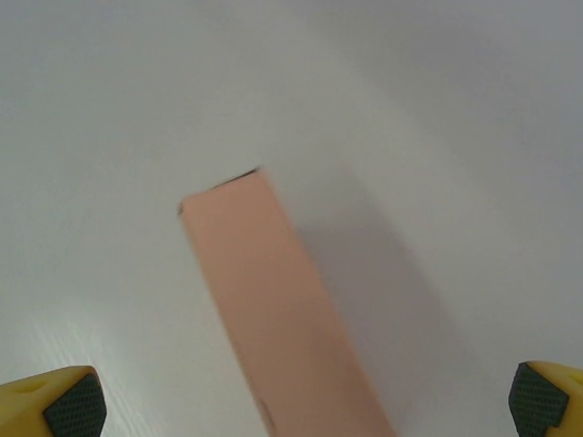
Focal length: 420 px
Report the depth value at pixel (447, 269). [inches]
I'd say 11 in.
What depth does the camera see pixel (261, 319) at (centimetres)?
Depth: 16 cm.
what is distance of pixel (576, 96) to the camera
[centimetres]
Depth: 31 cm.
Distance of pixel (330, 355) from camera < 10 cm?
no
